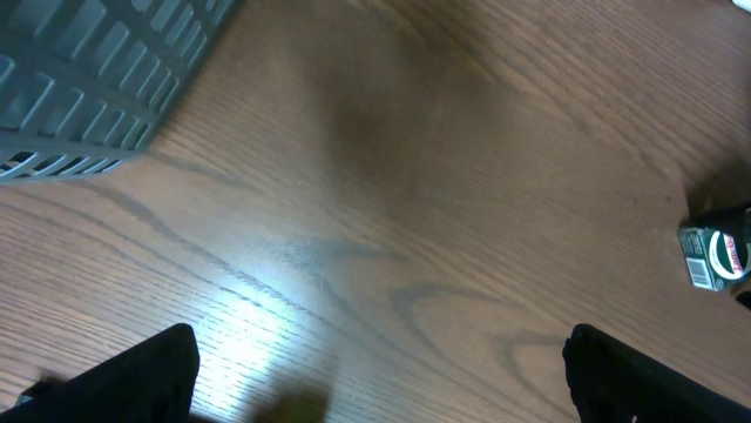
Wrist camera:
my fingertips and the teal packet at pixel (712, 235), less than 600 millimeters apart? Yes.
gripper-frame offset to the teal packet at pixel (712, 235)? Right by 309 millimeters / down by 101 millimeters / forward by 234 millimeters.
